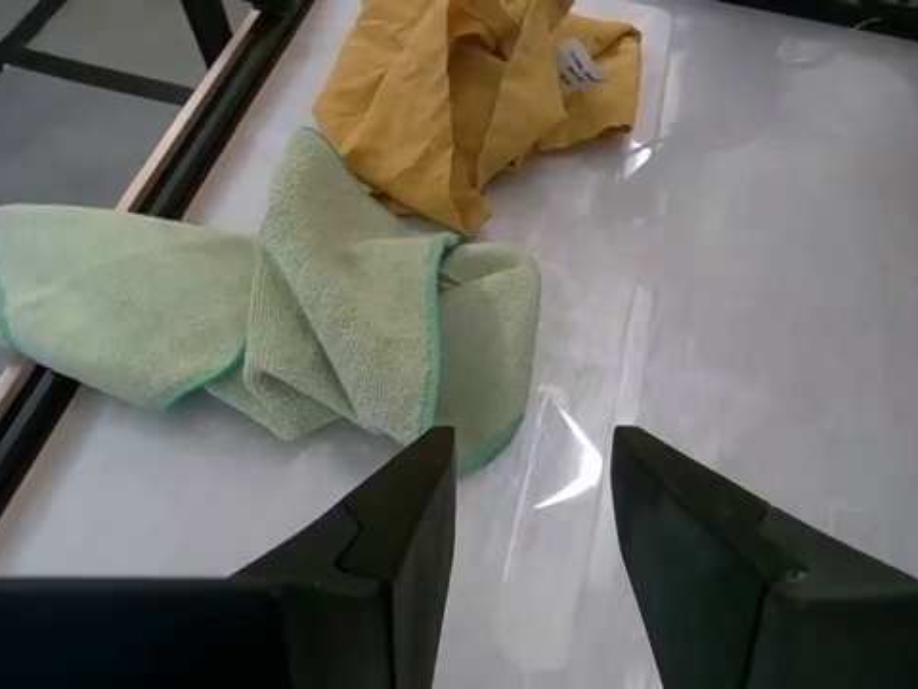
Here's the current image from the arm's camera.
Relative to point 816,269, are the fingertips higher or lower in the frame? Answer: lower
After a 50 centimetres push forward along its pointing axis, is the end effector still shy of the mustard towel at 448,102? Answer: no
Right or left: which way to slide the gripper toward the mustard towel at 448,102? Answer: left
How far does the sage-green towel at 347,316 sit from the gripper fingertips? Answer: roughly 20 centimetres
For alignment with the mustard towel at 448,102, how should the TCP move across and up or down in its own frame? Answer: 3 centimetres left; 7 centimetres up
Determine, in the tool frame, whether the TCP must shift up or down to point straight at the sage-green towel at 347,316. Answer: down
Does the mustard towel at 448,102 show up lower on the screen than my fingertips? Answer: no
